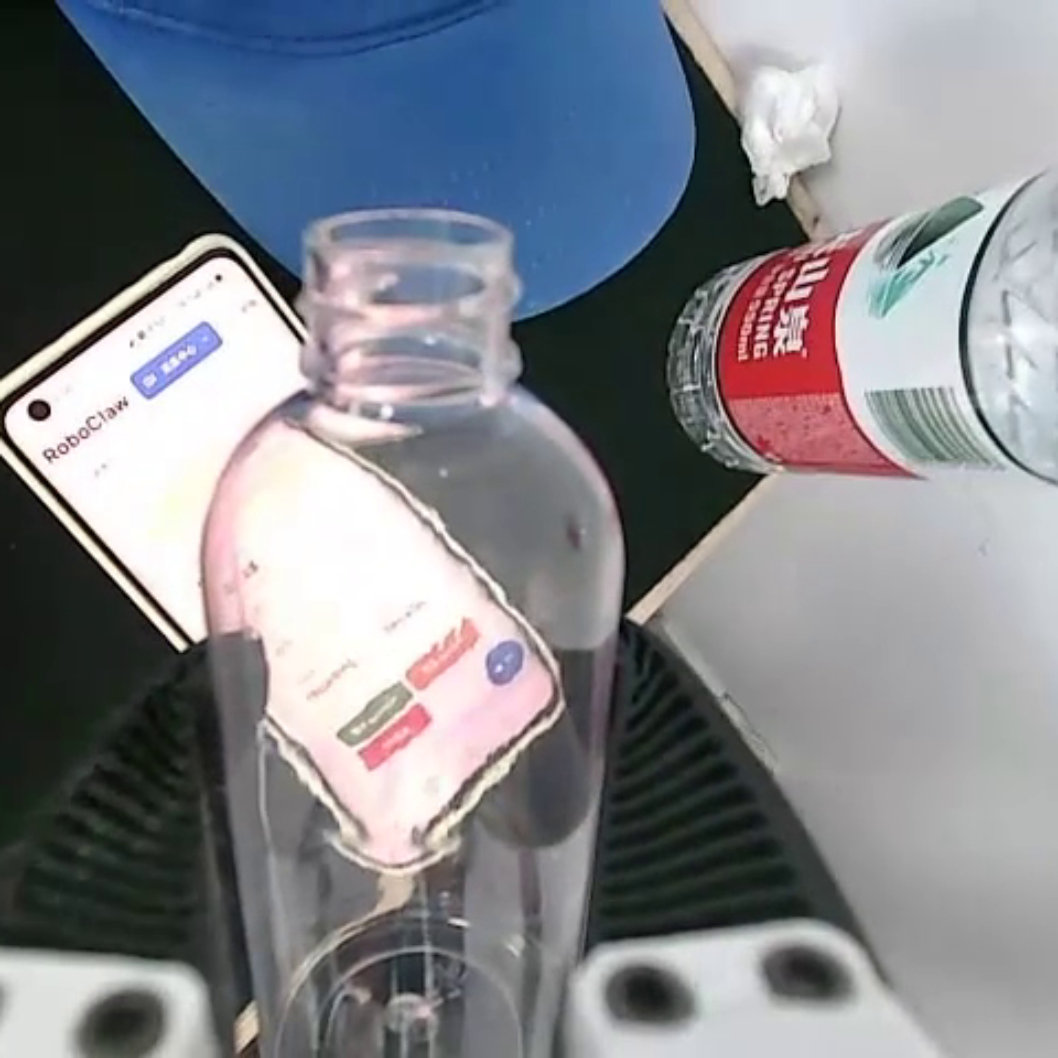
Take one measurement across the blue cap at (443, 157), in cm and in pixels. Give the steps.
Real span ~ 13.2 cm
Opposite edges: (181, 157), (691, 157)
Span in pixels = 691 - 181 = 510 px
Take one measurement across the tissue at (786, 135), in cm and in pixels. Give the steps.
Real span ~ 2.5 cm
Opposite edges: (741, 135), (829, 135)
Span in pixels = 829 - 741 = 88 px
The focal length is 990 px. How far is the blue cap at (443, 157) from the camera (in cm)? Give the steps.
Distance = focal length * real span / span in pixels = 990 * 13.2 / 510 = 25.6 cm
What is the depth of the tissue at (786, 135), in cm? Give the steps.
Distance = focal length * real span / span in pixels = 990 * 2.5 / 88 = 28.1 cm
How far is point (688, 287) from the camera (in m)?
0.296
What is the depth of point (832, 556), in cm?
37.2
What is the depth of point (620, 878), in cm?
9.1
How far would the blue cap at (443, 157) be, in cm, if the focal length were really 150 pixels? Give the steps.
Distance = focal length * real span / span in pixels = 150 * 13.2 / 510 = 3.9 cm
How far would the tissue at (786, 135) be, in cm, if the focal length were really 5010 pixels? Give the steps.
Distance = focal length * real span / span in pixels = 5010 * 2.5 / 88 = 142.3 cm
